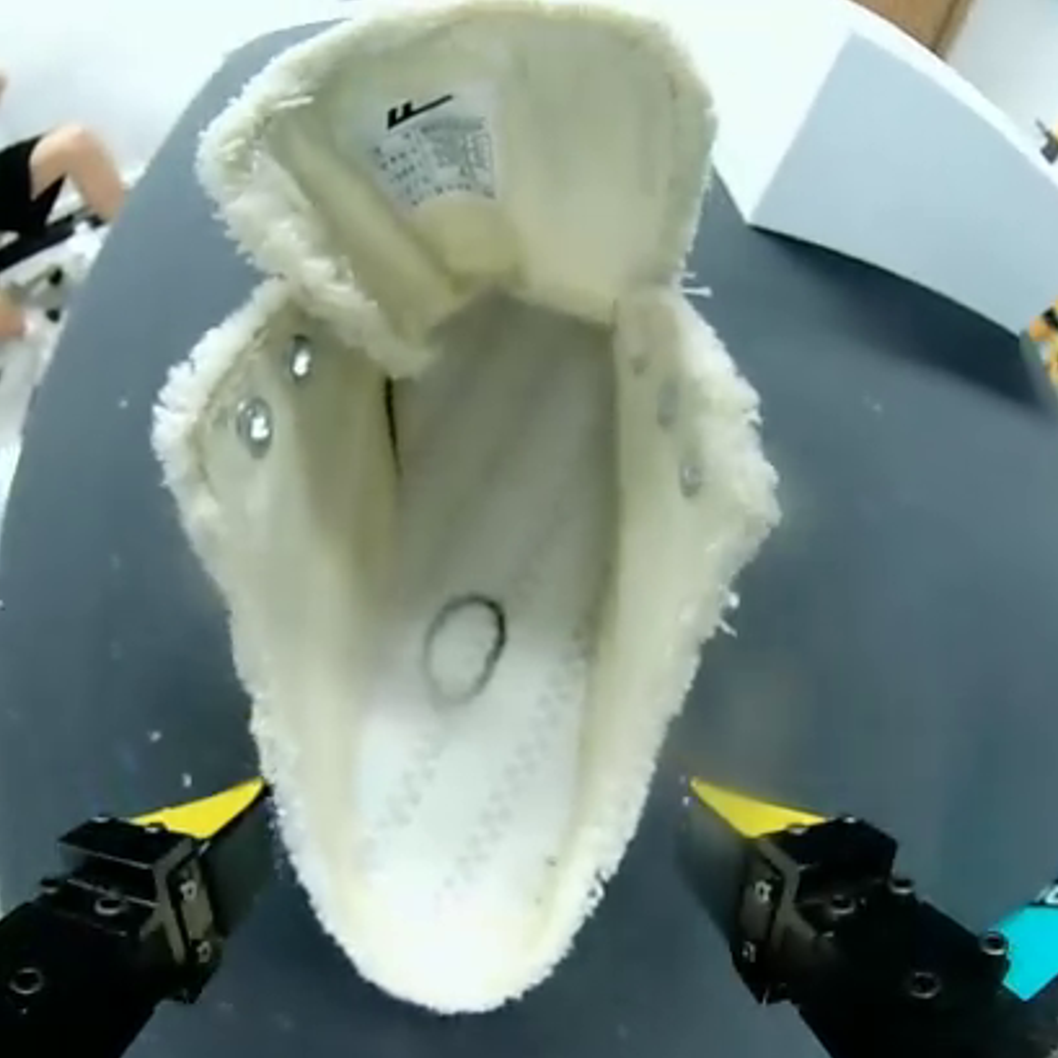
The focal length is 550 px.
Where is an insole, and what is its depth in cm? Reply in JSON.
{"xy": [466, 779], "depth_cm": 14.7}
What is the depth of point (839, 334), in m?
0.205
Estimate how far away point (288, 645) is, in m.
0.101
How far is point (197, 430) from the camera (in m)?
0.070
